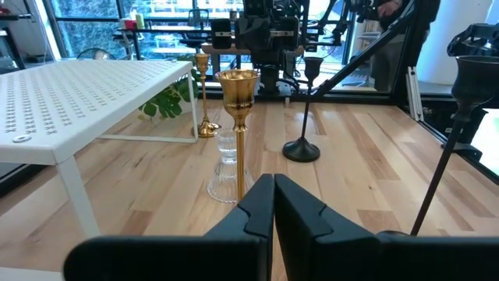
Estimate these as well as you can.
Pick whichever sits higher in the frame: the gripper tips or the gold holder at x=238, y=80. the gold holder at x=238, y=80
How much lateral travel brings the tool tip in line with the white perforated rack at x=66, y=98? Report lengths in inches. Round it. left 8
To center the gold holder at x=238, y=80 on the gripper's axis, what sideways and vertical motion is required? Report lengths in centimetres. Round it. left 2 / up 4
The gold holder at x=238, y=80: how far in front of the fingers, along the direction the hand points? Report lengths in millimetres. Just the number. 82
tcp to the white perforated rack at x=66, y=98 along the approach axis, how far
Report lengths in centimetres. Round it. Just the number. 16
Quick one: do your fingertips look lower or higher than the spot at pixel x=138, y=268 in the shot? higher
